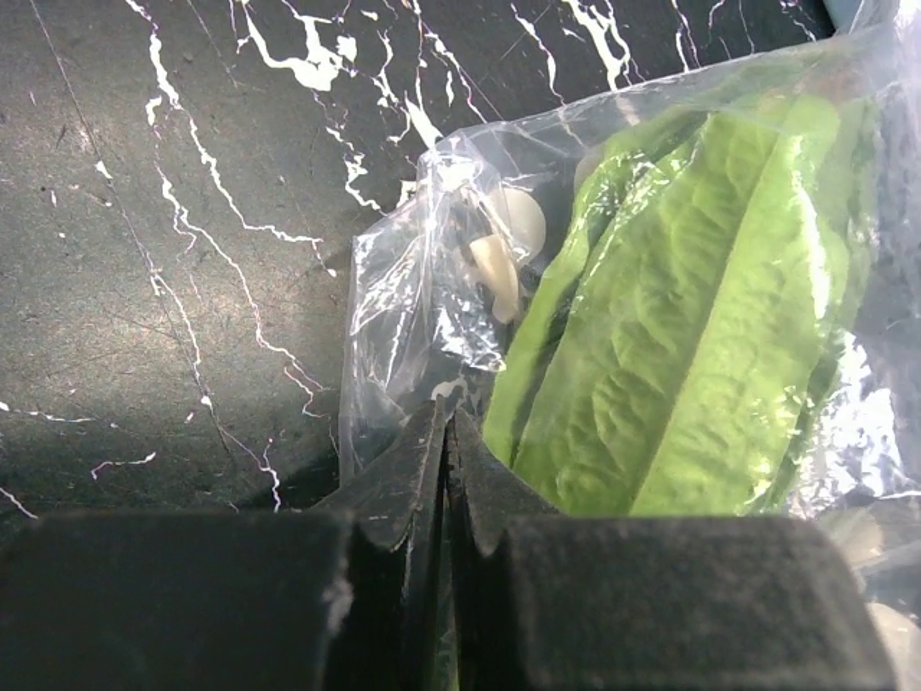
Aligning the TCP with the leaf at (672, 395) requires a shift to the right.
